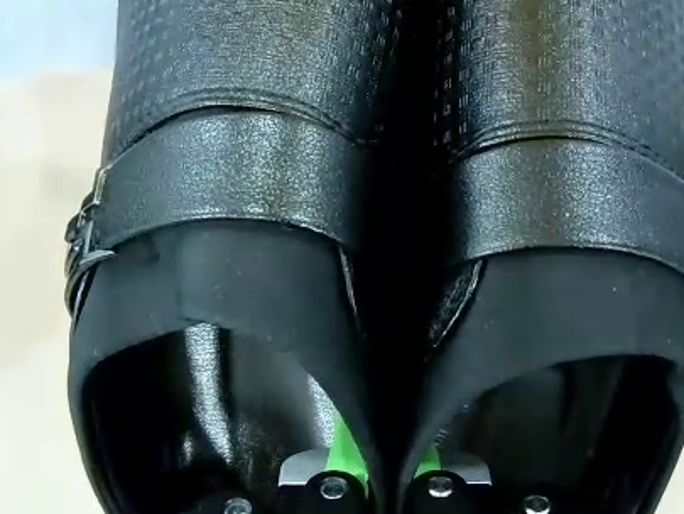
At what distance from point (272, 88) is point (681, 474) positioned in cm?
30.0

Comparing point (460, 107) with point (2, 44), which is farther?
point (2, 44)

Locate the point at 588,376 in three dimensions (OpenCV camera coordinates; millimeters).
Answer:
(53, 26, 124)

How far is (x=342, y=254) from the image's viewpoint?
105mm

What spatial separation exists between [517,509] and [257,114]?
81mm

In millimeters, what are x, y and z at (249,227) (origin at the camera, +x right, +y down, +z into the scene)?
(-15, -5, 100)

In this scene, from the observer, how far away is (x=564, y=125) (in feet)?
0.328

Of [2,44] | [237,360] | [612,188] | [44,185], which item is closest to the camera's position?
[612,188]

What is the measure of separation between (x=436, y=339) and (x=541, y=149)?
37mm

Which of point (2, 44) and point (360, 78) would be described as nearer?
point (360, 78)

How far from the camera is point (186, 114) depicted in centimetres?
10.7

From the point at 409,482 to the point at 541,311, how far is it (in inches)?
1.49

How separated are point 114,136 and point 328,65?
0.046m

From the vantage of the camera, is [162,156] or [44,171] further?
[44,171]

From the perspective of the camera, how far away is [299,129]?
105 millimetres

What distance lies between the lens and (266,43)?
108 millimetres

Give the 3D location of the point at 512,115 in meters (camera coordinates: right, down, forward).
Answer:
(0.030, -0.025, 0.104)

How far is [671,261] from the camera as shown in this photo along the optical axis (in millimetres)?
94

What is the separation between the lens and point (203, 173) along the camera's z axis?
0.102 m

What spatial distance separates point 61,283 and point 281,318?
0.266m

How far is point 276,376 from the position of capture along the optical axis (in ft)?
0.439

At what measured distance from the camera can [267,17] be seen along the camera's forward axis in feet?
0.357

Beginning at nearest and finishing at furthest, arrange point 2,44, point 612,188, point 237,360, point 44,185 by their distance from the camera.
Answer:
1. point 612,188
2. point 237,360
3. point 44,185
4. point 2,44
